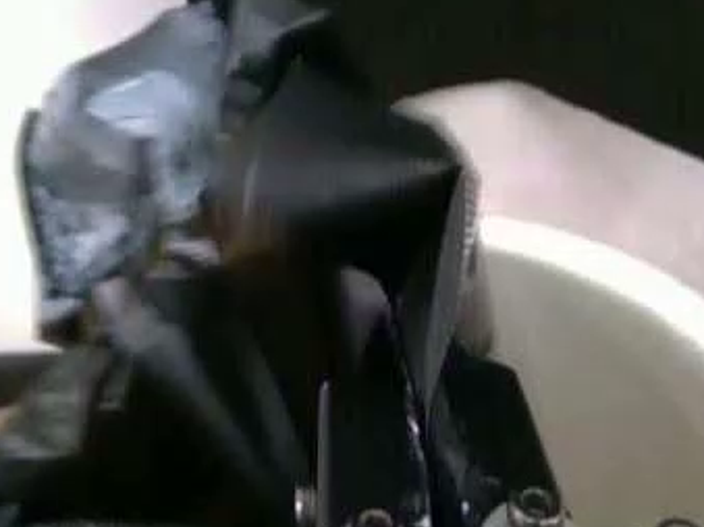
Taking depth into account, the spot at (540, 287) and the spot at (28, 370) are 490 millimeters apart.
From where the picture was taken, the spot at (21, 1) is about 396 millimeters away.
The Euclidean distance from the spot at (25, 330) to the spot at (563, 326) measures 467 millimeters.
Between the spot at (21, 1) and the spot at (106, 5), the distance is 52 millimeters.
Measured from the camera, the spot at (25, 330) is 550 millimeters away.
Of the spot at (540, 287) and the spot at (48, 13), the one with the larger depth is the spot at (48, 13).
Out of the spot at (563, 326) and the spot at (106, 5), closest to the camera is the spot at (563, 326).
